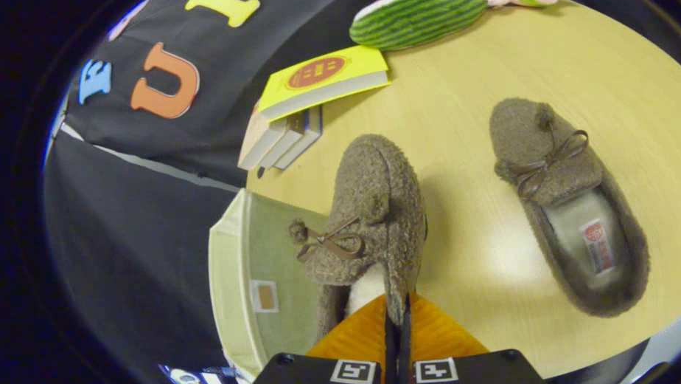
Estimate how far from the lens the spot at pixel (290,242) is. I need it in meters.
Answer:
0.280 m.
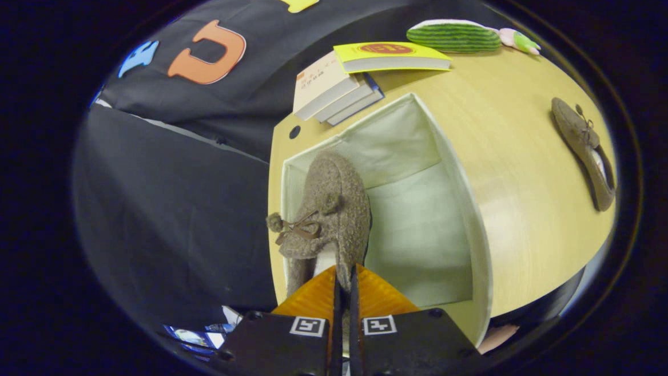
Estimate how far from the lens the spot at pixel (499,190) is. I need it in meters.
Answer:
0.190 m.
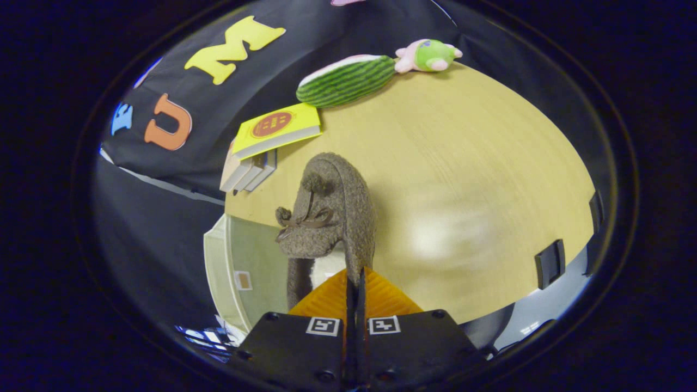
Estimate how far from the lens the spot at pixel (409,215) is. I need it in meters.
Answer:
0.251 m.
